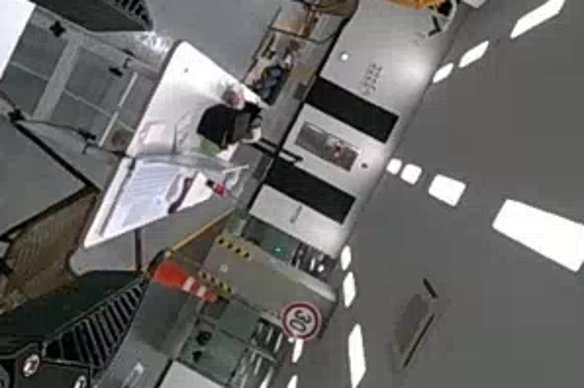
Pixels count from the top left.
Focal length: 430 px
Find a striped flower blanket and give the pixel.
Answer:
not in frame
